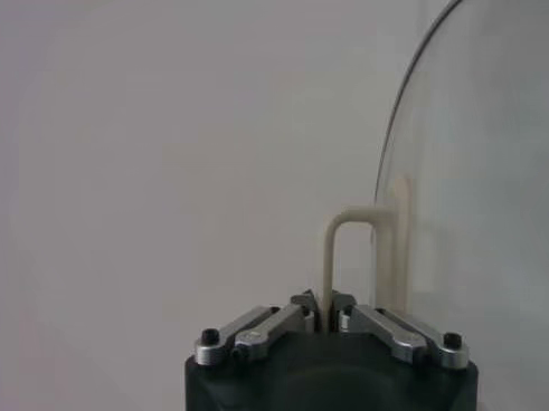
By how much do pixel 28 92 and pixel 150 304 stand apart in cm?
38.0

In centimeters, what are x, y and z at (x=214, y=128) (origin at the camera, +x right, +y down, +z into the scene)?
(-9.2, -11.8, 57.7)

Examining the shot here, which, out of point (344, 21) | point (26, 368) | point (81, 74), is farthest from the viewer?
point (26, 368)

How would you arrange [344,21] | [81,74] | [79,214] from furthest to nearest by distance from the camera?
[79,214] → [81,74] → [344,21]

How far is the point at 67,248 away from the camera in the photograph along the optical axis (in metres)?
0.64

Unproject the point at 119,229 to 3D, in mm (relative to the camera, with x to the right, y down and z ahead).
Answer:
(-252, 39, 623)

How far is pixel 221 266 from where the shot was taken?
62.3cm

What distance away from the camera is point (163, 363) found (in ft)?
2.19

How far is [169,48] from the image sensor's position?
55.7cm

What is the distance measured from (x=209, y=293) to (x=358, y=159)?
0.33m

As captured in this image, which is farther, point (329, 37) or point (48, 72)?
point (48, 72)

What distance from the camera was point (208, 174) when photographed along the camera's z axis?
593 mm

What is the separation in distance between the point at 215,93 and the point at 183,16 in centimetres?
11.5

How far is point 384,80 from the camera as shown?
1.779ft

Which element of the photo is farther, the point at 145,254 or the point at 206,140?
the point at 145,254

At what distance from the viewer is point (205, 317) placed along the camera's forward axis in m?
0.64

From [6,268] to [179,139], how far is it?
1.220 ft

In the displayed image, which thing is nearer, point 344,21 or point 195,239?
point 344,21

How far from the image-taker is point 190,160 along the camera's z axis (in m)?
0.59

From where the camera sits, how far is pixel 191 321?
64.6 cm

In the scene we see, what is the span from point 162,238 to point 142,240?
0.03m

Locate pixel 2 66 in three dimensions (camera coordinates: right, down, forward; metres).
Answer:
(-0.399, -0.205, 0.577)

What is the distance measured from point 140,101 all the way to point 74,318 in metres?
0.39
